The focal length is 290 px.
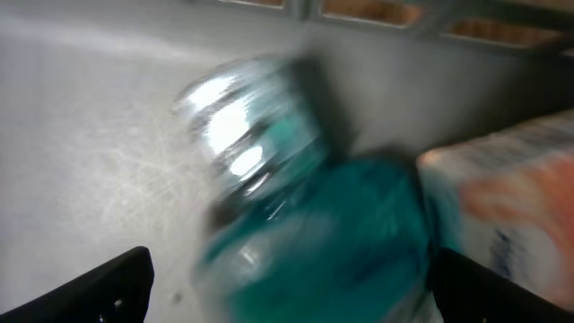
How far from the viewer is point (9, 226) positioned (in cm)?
12.0

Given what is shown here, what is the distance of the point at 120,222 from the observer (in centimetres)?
11.6

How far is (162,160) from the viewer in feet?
0.364

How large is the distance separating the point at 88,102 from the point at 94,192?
35mm

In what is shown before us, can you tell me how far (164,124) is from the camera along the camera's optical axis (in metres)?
0.109

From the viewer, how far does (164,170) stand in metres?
0.111

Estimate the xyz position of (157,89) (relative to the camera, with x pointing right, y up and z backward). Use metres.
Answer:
(-0.049, 0.027, -0.107)

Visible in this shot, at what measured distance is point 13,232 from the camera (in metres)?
0.120

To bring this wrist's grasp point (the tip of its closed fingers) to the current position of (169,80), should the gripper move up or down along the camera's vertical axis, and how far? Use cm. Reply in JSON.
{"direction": "up", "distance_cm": 6.4}

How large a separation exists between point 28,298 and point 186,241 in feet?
0.254

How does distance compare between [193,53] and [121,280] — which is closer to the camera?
[121,280]

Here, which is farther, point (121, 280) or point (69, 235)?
point (69, 235)

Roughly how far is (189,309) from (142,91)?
9.0cm

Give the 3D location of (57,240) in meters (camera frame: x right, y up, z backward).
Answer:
(-0.096, -0.032, -0.120)

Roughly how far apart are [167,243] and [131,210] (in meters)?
0.019

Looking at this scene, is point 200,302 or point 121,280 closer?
point 121,280

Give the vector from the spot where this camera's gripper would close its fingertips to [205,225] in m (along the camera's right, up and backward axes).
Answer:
(-0.032, 0.008, -0.020)

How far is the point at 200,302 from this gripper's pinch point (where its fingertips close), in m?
0.051

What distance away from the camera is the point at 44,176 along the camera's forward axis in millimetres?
114

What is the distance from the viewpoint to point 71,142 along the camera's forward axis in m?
0.111

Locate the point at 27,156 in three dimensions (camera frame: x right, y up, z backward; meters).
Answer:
(-0.103, 0.002, -0.113)

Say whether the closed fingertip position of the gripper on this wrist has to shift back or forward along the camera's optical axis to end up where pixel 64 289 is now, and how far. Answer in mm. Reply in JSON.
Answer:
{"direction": "back", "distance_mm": 28}

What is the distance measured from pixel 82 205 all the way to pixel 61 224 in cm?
1.3

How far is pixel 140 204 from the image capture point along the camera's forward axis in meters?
0.114

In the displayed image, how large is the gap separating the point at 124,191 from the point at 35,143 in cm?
3.9
